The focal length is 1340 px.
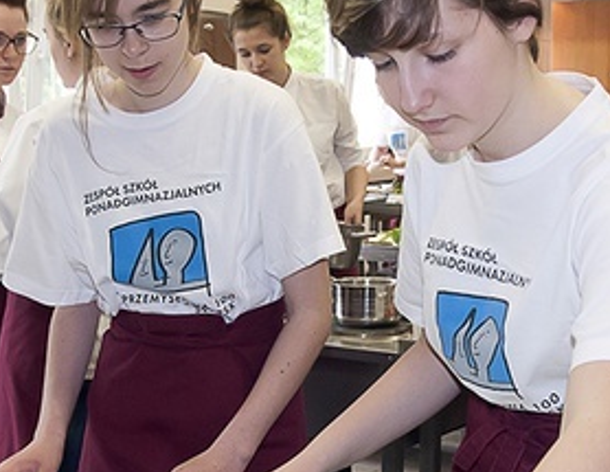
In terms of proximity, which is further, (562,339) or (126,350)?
(126,350)

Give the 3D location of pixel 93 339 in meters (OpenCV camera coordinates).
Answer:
(-0.33, 0.16, 2.09)

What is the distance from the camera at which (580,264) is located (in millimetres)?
1363

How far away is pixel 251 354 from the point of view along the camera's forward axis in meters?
2.05

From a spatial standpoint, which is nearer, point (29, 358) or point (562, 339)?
point (562, 339)

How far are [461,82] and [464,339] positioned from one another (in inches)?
12.9

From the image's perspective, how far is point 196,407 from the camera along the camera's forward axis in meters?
2.02

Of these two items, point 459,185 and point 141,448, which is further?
point 141,448

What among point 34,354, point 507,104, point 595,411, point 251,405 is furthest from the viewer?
point 34,354

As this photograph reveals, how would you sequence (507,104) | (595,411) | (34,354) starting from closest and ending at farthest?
(595,411) → (507,104) → (34,354)

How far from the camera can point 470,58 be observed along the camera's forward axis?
1316 mm

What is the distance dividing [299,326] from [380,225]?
5.01 metres

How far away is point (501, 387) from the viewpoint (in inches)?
59.4

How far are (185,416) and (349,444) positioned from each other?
0.48m

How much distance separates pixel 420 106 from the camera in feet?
4.33

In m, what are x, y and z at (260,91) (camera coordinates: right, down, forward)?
(-0.07, -0.21, 2.01)

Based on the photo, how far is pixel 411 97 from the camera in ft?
4.33

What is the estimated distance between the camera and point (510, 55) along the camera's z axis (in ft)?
4.51

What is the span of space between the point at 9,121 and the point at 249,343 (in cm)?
173

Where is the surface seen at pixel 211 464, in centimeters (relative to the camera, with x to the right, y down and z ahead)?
(-12, 30, 174)

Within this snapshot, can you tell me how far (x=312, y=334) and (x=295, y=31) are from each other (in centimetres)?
731

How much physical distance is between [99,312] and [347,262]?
9.57ft

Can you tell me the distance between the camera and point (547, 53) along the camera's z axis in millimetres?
9356
